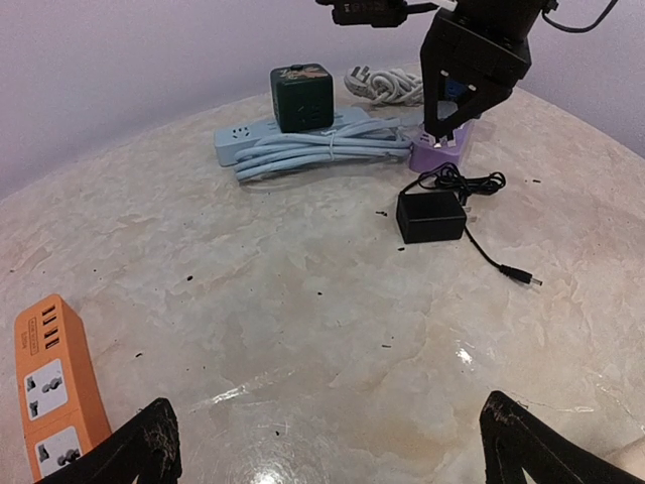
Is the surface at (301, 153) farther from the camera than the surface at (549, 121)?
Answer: no
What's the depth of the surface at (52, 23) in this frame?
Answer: 30.7 centimetres
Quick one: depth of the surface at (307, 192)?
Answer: 32.9 centimetres
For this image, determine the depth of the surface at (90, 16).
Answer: 33.3 centimetres
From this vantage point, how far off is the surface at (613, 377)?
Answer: 17.7 centimetres
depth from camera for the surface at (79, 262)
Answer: 27.5 centimetres
